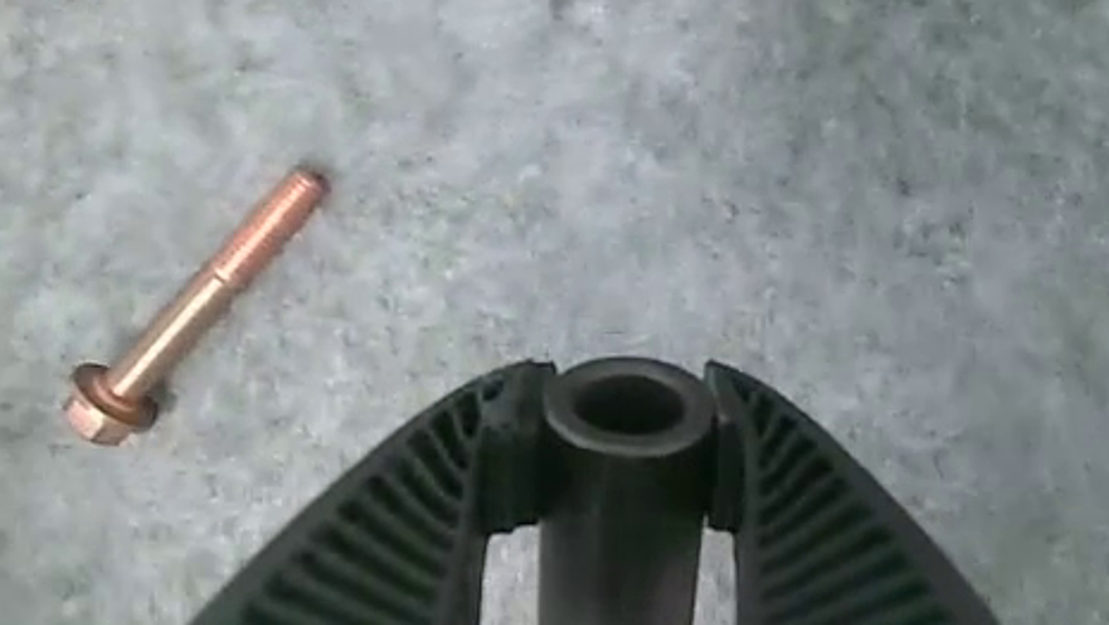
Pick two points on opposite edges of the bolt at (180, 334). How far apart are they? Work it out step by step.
Physical size ≈ 6.7 cm
Edge pixels: (76, 430), (312, 214)
Apparent size = sqrt((312 - 76)^2 + (430 - 214)^2) = 320 px
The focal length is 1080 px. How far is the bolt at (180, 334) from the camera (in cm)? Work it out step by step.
Depth = focal length * physical size / apparent size = 1080 * 6.7 / 320 = 22.6 cm
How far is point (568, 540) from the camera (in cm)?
12.3
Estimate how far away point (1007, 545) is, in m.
0.201
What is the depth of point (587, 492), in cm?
11.9
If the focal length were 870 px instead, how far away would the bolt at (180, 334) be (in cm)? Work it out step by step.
Depth = focal length * physical size / apparent size = 870 * 6.7 / 320 = 18.2 cm
